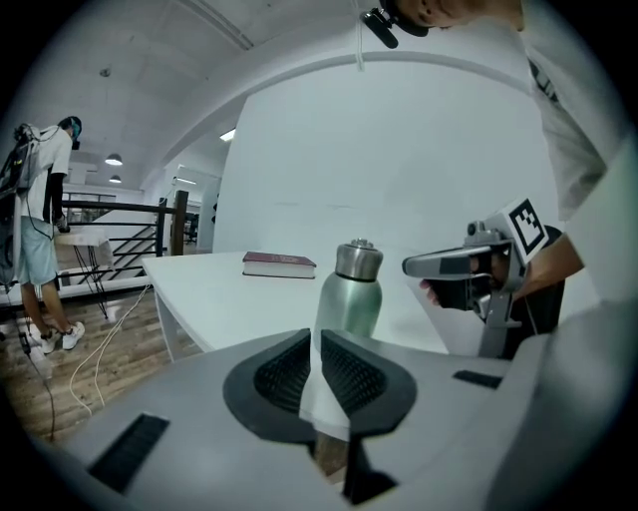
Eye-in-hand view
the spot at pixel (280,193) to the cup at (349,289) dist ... 812 mm
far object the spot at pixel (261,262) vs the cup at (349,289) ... The spot at pixel (261,262)
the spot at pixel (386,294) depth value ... 427 mm
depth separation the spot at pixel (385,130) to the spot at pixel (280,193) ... 242 mm
